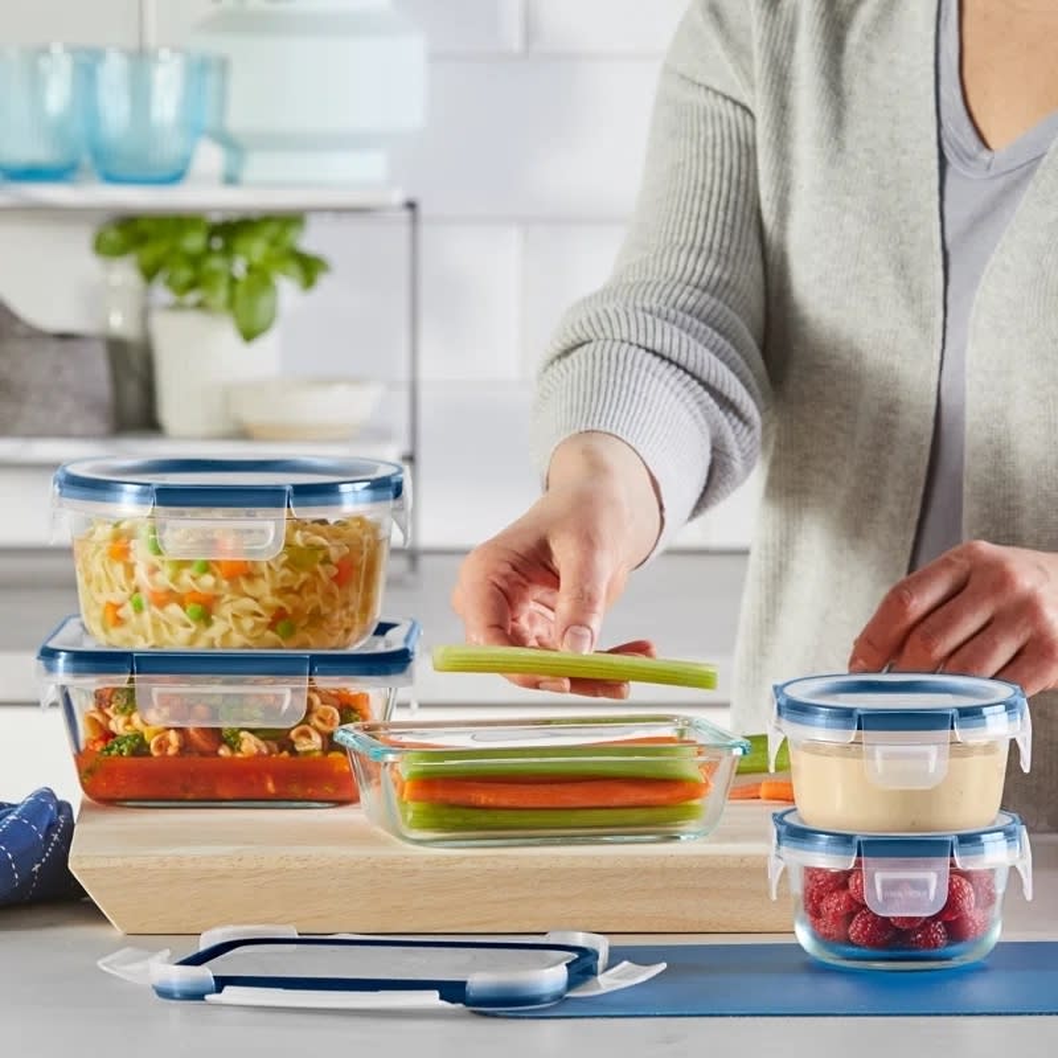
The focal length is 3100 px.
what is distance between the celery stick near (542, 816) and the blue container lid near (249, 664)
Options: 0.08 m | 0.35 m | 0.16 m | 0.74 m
0.16 m
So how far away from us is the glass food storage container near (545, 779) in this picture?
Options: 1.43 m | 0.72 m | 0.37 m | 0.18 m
1.43 m
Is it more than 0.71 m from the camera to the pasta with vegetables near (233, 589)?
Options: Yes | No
Yes
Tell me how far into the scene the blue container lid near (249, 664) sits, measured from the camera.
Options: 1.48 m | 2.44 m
1.48 m
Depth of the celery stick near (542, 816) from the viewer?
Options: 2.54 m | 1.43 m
1.43 m
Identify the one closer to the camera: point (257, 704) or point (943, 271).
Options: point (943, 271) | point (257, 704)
point (257, 704)
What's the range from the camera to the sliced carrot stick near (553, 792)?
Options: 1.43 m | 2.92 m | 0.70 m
1.43 m
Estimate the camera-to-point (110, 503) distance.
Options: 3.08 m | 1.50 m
1.50 m
